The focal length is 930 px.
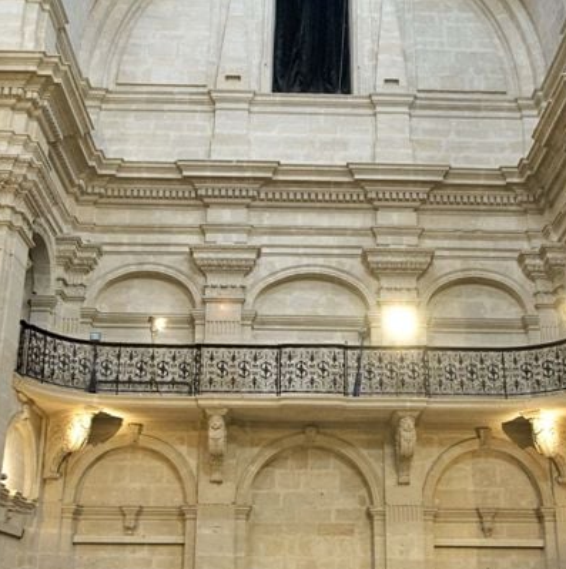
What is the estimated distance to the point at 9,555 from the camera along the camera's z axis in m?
13.7

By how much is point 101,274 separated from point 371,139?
5.51 m

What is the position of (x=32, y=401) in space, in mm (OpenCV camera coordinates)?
(-3746, 1750, 14003)

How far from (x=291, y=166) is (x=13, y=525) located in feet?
24.4

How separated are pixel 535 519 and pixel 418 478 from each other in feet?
6.68

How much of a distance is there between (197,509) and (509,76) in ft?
32.9

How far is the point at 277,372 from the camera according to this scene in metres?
14.4

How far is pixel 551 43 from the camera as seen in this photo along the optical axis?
17.0 metres

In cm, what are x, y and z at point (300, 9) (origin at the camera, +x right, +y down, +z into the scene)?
(35, -547, 1856)

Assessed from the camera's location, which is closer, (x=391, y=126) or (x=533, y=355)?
(x=533, y=355)

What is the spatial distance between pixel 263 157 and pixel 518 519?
7767 mm

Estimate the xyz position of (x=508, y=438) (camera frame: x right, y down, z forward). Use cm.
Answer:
(369, 252, 1506)

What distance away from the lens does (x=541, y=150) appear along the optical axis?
15410 millimetres

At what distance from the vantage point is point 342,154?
1723 centimetres

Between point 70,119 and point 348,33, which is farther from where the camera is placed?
point 348,33

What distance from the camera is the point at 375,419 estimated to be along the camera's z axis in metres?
14.8

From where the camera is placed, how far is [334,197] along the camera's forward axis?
54.3 ft

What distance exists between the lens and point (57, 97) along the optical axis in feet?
46.1

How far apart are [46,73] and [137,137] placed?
3.96 m

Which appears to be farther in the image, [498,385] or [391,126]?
[391,126]

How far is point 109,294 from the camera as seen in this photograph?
1634 centimetres
